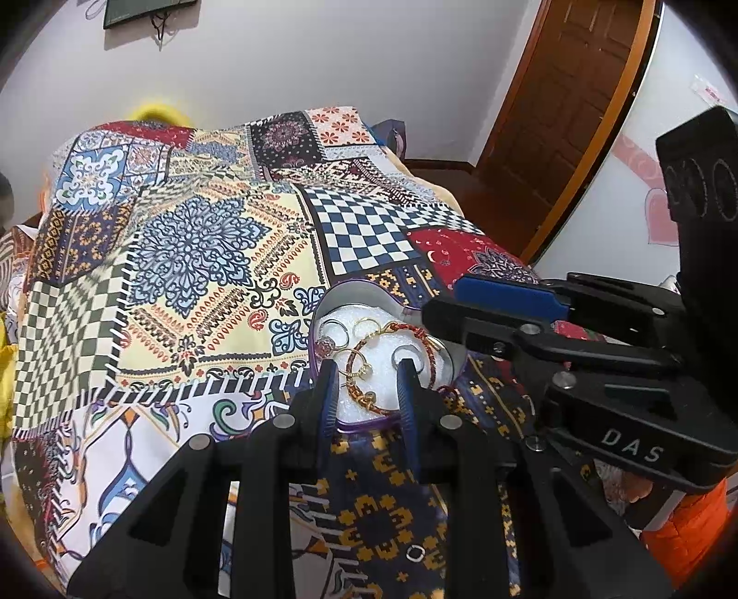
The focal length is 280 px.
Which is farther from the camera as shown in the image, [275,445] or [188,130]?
[188,130]

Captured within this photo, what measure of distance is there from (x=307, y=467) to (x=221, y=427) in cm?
9.8

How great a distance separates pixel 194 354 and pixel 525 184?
6.437 feet

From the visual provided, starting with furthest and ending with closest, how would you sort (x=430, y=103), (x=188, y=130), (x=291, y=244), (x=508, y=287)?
(x=430, y=103), (x=188, y=130), (x=291, y=244), (x=508, y=287)

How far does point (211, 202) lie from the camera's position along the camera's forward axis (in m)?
0.23

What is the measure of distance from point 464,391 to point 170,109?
4.352 feet

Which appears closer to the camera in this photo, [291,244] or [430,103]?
[291,244]

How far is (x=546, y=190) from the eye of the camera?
142.7 centimetres

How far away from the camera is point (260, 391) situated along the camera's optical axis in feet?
0.52

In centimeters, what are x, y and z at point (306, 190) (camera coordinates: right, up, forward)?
(-7.0, 11.9, 29.4)

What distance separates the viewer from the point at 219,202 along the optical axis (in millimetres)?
233

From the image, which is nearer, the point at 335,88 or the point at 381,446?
the point at 381,446

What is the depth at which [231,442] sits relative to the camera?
70 millimetres

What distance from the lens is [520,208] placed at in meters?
1.65

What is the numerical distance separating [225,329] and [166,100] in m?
1.22

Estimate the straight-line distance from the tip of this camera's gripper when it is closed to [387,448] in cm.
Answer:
6.0

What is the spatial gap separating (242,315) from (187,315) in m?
0.04

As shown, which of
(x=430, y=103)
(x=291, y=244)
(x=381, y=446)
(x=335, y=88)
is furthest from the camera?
(x=430, y=103)

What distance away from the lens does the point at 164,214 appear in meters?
0.21

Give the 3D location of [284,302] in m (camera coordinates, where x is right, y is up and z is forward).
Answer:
(-0.062, -0.004, 0.200)

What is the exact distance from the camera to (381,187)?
437mm

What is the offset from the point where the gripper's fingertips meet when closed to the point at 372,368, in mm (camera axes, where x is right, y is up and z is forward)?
(2, -8, 36)

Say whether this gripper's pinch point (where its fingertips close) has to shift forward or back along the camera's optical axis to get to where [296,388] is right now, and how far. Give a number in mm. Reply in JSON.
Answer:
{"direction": "forward", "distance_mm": 38}

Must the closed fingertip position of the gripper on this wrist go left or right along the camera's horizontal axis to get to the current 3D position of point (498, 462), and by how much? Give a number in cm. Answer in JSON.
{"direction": "right", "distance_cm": 3.6}

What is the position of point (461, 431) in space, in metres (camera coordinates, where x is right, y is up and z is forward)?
(0.026, -0.039, 0.072)

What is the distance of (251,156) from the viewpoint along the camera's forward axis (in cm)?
47.8

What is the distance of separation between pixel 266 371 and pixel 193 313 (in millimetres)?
66
